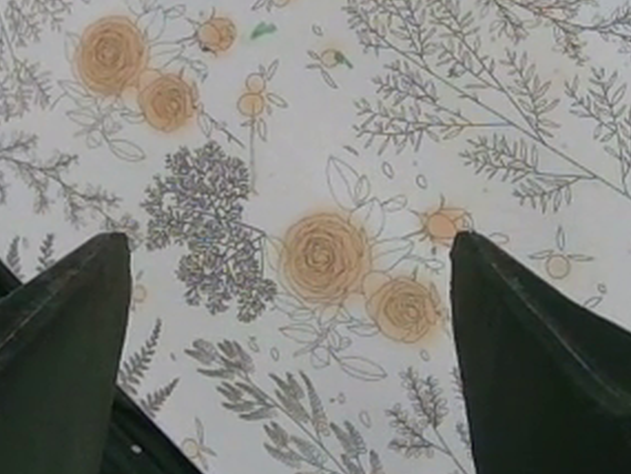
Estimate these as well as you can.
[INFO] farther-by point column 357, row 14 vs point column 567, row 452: 294 mm
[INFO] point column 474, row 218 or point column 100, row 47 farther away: point column 100, row 47
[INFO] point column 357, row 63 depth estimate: 381 mm
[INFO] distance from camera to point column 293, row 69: 390 mm
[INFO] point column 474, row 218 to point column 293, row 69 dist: 105 mm
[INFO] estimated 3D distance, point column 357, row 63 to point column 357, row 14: 22 mm
